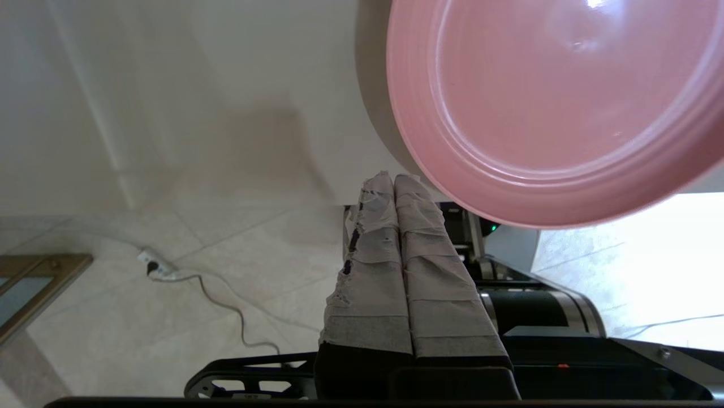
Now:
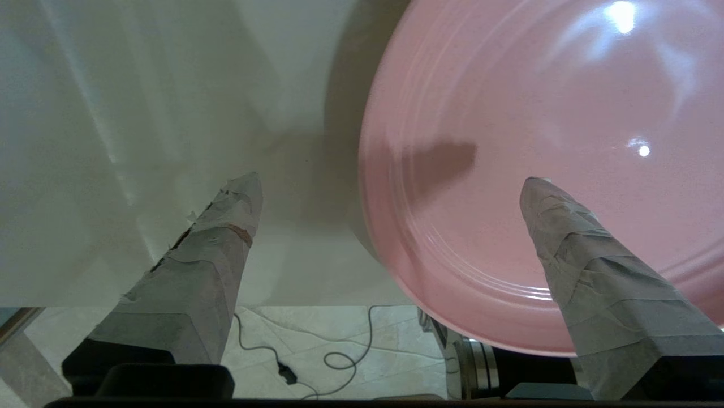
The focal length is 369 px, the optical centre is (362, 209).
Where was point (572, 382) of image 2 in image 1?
[565, 323]
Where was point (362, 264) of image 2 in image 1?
[382, 162]
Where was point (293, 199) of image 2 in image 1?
[327, 99]
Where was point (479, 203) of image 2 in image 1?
[478, 101]
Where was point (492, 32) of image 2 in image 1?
out of view
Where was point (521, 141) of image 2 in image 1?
[510, 44]
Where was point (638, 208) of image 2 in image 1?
[605, 106]
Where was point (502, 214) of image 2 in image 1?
[496, 112]
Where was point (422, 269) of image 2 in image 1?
[432, 153]
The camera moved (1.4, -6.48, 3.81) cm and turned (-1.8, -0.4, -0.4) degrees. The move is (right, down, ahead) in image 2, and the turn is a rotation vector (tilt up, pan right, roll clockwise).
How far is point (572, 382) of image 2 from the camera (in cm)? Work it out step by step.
Match in image 1: (565, 323)
Lens distortion: small
Corrected for the turn = (565, 323) rotated by (1.8, 0.4, 0.4) degrees = (566, 312)
Shift in y = 312 − 382 = -70 px
Pixels from centre = 312 − 209 = 103 px
Depth = (focal length × move down − pixels from centre × move ahead) ÷ shift = (369 × (-6.48) − 103 × 3.81) ÷ (-70) = (-2391.12 − 392.43) ÷ (-70) = -2783.55 ÷ (-70) = 39.8 cm
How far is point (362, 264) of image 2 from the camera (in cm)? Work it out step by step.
Match in image 1: (382, 162)
Lens distortion: small
Corrected for the turn = (382, 162) rotated by (1.8, 0.4, 0.4) degrees = (385, 150)
Shift in y = 150 − 264 = -114 px
Pixels from centre = 150 − 209 = -59 px
Depth = (focal length × move down − pixels from centre × move ahead) ÷ shift = (369 × (-6.48) − (-59) × 3.81) ÷ (-114) = (-2391.12 − (-224.79)) ÷ (-114) = -2166.33 ÷ (-114) = 19.0 cm
